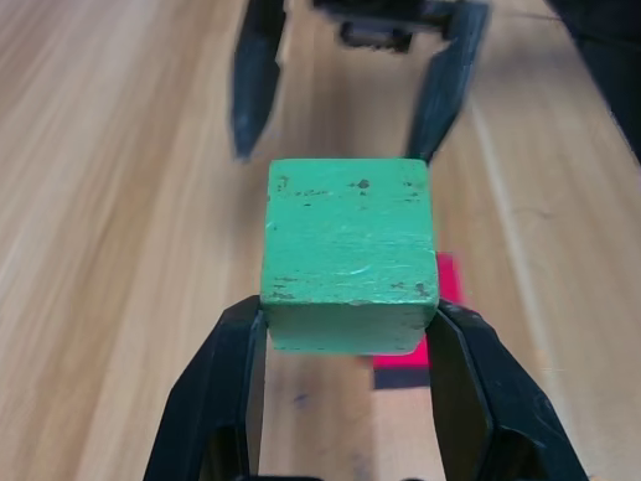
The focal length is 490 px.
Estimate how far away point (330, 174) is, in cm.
11.7
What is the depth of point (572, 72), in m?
0.366
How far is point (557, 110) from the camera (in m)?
0.341
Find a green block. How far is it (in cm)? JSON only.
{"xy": [351, 270], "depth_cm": 10.6}
